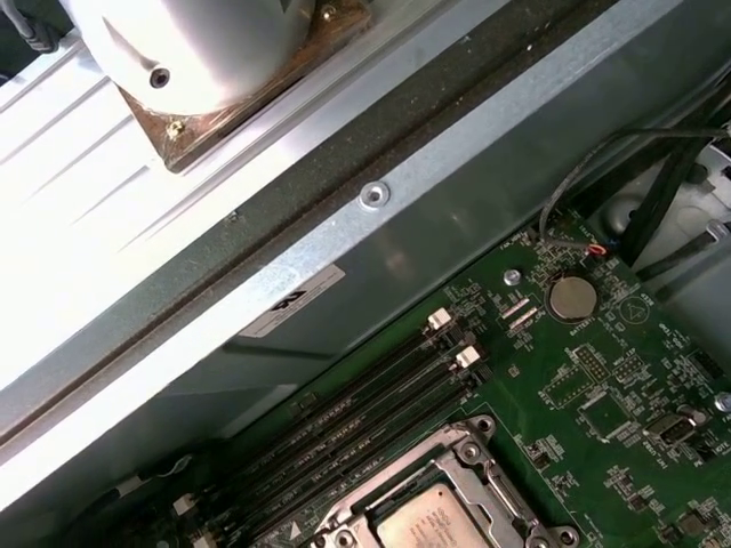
Along the camera's viewing axis, the cpu at pixel <438, 521> is 7.3 inches out.
The picture puts the spot at <663, 299> at a depth of 7.5 inches.
Along the camera's viewing axis, the spot at <77, 78> is 10.2 inches out.
The spot at <531, 86> has a depth from the camera of 3.1 inches.
